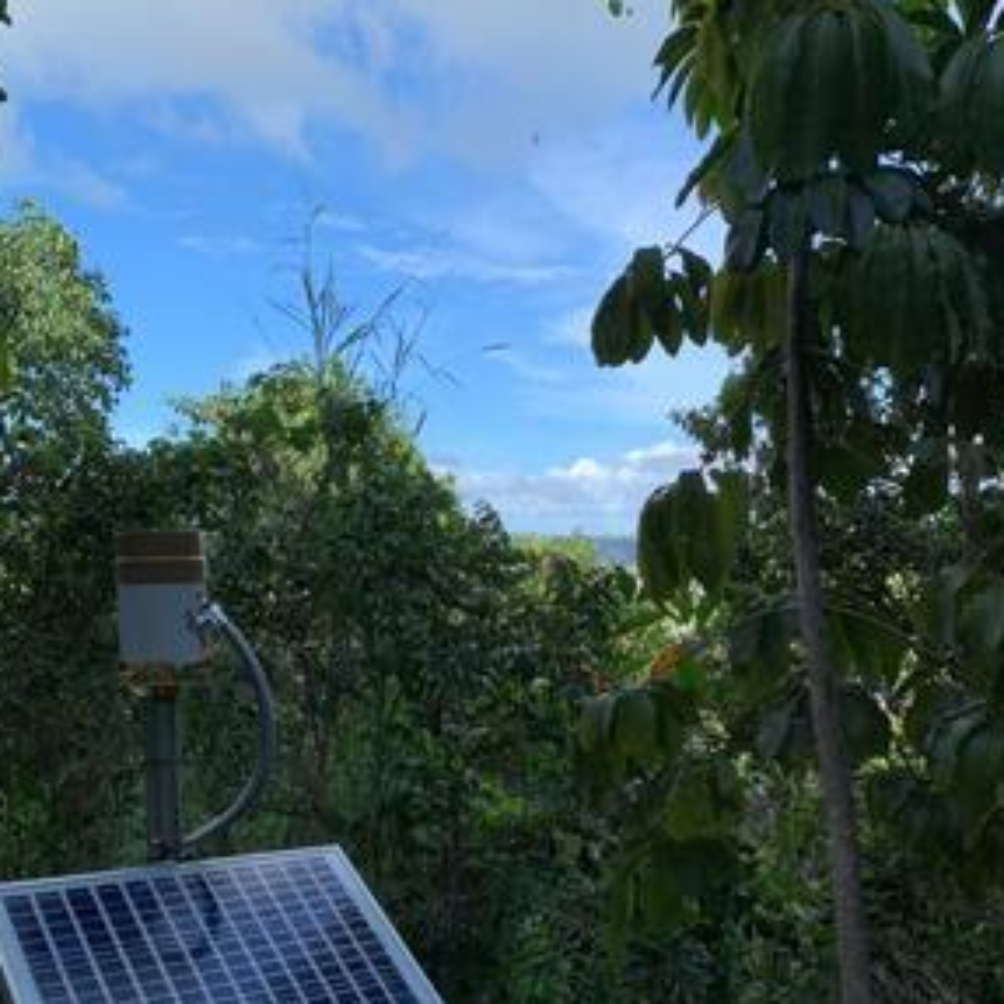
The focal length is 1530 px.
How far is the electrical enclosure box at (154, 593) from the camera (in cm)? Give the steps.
Edges: (158, 531), (161, 673)
Actual size: about 17.9 cm
Size in pixels = sqrt((161 - 158)^2 + (673 - 531)^2) = 142 px
Depth = focal length * actual size / size in pixels = 1530 * 17.9 / 142 = 192.9 cm
